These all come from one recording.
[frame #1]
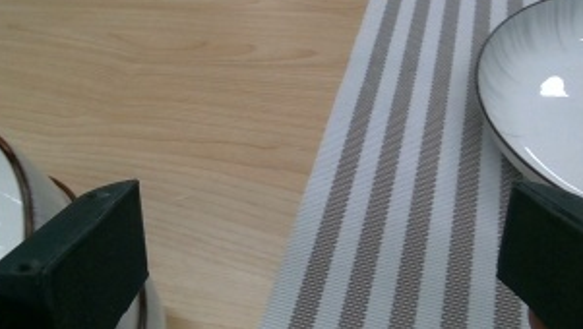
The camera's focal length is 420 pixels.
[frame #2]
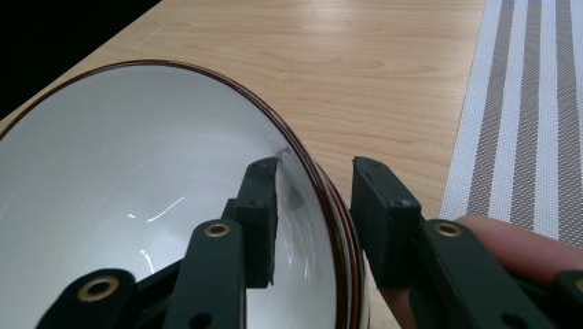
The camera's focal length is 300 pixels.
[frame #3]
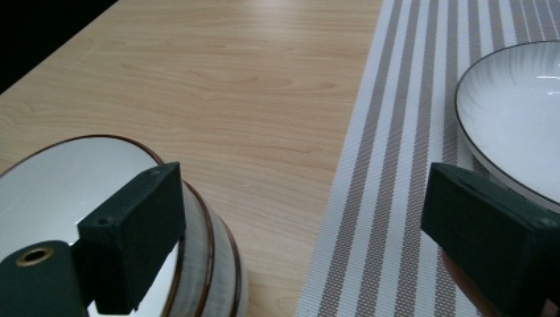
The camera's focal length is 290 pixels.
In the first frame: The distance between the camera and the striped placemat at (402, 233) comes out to 0.223 metres.
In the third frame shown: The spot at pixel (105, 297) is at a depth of 0.065 metres.
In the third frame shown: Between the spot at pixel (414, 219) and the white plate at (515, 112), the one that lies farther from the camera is the white plate at (515, 112).
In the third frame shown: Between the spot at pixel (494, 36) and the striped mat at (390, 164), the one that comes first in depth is the striped mat at (390, 164).
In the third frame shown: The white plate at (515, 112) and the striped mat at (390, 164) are 0.120 metres apart.
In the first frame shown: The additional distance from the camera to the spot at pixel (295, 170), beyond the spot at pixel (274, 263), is 0.034 metres.
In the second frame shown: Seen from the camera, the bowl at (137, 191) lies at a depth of 0.184 metres.
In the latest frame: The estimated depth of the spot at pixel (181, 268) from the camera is 0.093 metres.
